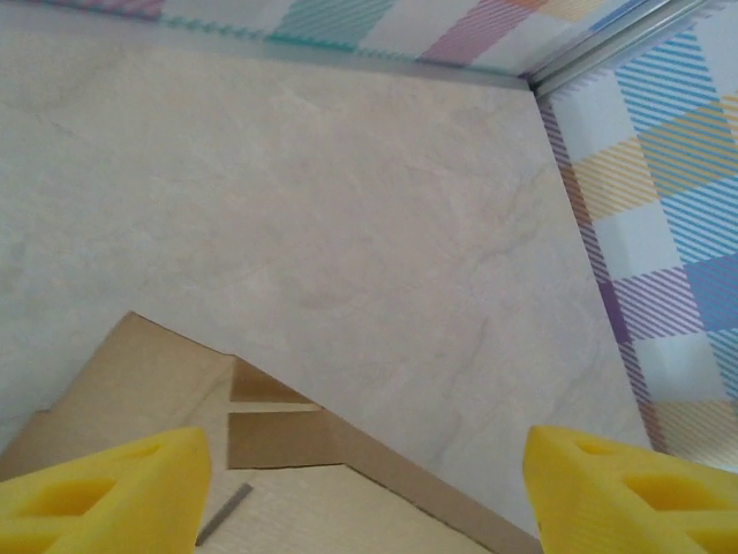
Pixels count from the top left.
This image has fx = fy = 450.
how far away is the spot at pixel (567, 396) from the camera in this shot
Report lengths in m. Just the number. 0.475
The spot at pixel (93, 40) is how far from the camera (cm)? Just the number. 26.2
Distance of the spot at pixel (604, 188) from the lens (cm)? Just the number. 61.7
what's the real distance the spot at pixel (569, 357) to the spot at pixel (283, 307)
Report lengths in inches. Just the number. 13.7
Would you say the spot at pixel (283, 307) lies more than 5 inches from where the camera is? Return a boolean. true
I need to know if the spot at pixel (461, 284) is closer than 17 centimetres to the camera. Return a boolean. false
